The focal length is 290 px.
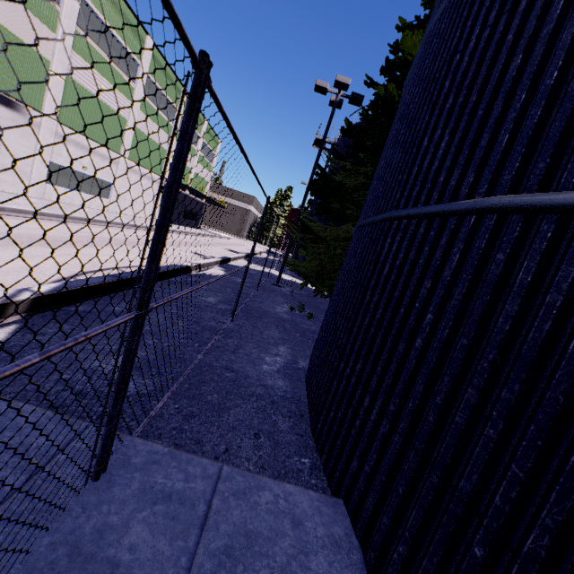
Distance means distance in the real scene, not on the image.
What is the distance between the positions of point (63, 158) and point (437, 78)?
24806 millimetres

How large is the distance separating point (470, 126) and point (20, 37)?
2324 cm

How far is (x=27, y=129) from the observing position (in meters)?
16.9

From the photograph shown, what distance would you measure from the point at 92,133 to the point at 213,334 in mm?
24077

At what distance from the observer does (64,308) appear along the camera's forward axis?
18.6 feet

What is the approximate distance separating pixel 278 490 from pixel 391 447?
110cm

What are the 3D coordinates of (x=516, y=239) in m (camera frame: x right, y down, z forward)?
(1.43, -0.29, 1.79)

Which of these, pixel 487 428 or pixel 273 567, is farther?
pixel 273 567

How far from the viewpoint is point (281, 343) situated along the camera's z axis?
679cm

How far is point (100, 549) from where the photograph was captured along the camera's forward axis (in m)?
1.74

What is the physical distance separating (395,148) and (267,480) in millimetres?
4427

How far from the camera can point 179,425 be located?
3.16 meters

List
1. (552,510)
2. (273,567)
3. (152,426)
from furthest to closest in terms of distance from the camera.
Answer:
1. (152,426)
2. (273,567)
3. (552,510)

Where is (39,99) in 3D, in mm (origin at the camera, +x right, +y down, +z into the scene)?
(-14716, -11150, 17031)

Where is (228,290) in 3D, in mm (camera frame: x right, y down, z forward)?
(-2159, 115, 10547)

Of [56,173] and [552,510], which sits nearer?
[552,510]

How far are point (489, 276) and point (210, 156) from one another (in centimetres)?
5136

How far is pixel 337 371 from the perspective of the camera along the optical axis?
356cm

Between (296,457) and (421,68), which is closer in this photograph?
(296,457)

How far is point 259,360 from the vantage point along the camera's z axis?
5477 mm

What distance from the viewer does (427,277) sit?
244cm

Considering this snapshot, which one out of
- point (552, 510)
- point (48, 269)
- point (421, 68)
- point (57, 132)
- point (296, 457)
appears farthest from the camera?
point (57, 132)

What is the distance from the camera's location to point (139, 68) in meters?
24.3
